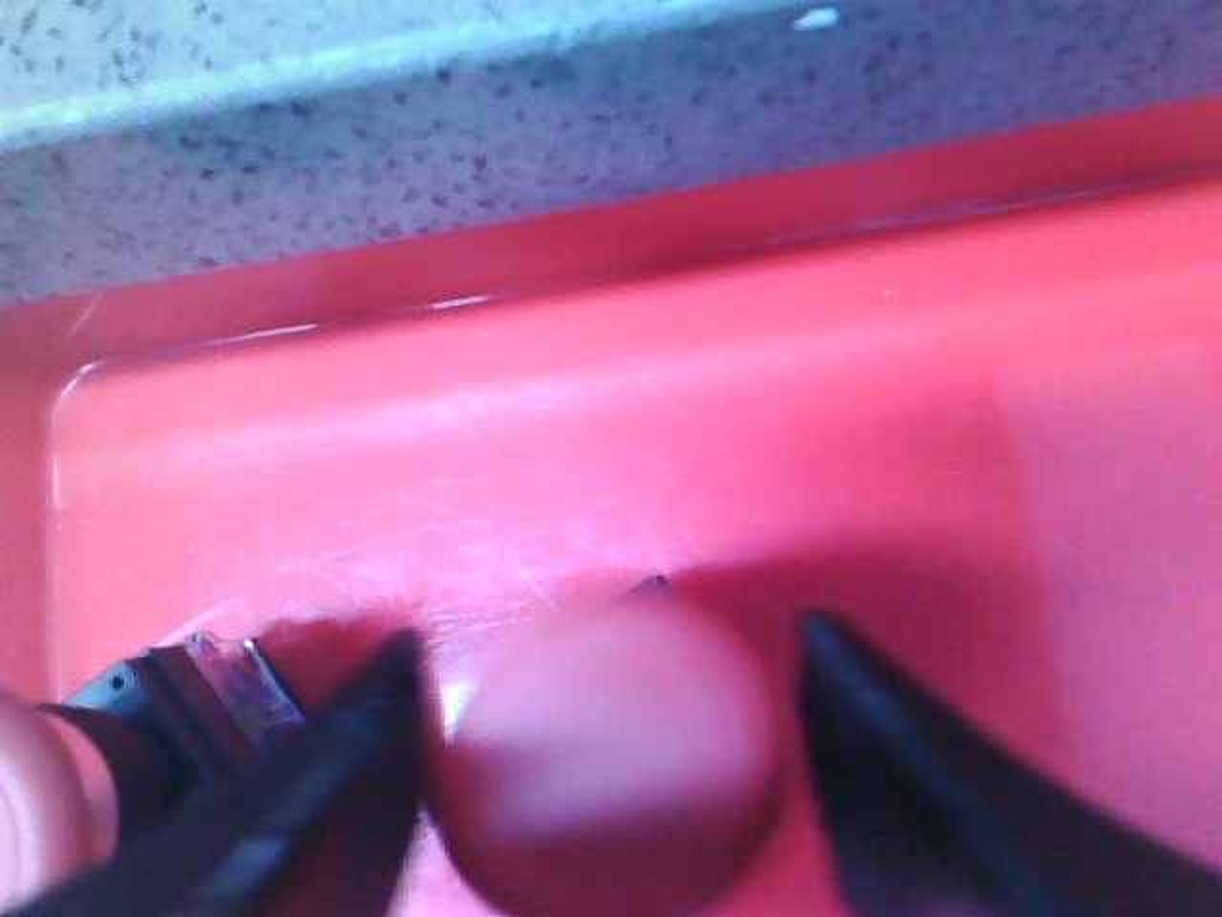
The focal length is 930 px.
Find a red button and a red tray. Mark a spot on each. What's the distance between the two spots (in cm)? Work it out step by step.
Red button: pixel (608, 751), depth ≈ 9.2 cm
Red tray: pixel (764, 423), depth ≈ 17.4 cm
Gap across the image ≈ 4.4 cm
Depth gap = 17.4 − 9.2 = 8.2 cm
Straight-line distance = √(gap across the image² + depth gap²) = √(4.4² + 8.2²) = 9.3 cm
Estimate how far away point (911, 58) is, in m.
0.123
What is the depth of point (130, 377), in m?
0.190
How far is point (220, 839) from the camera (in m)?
0.072
